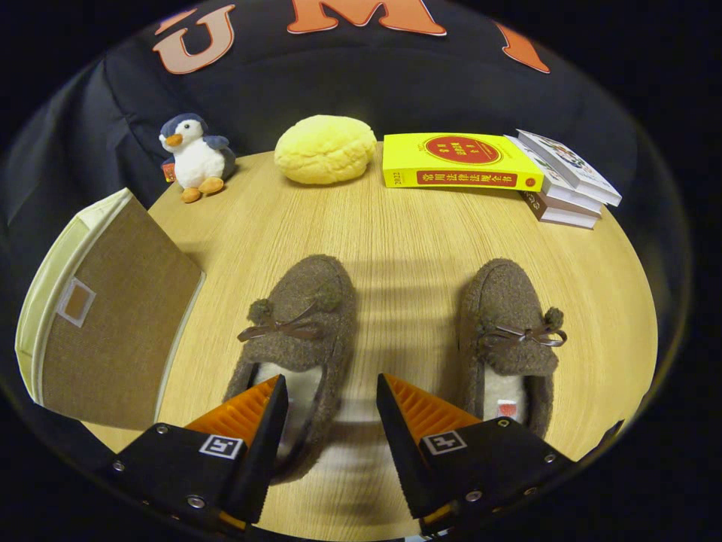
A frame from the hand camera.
* **front-most of the plush penguin located at x=195, y=156, pixel x=159, y=332:** Pixel x=159, y=332
* **depth to pixel x=390, y=184:** 36 cm
* **the yellow bun-shaped cushion located at x=325, y=149 observed depth:** 31 cm
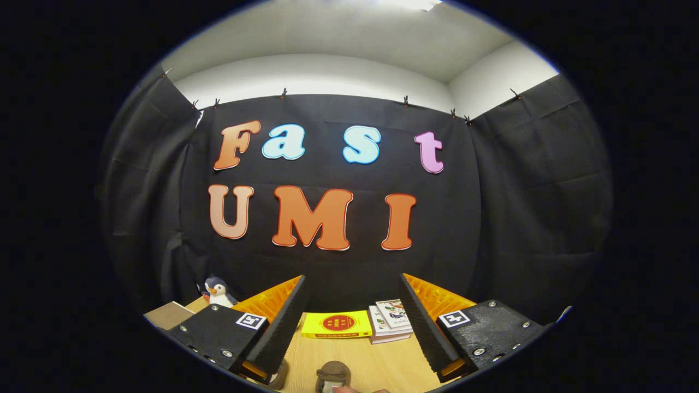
* **front-most of the toy penguin located at x=217, y=291, pixel x=370, y=204:** The toy penguin located at x=217, y=291
* **depth to pixel x=232, y=268:** 72 cm
* **pixel x=395, y=108 observed depth:** 100 cm
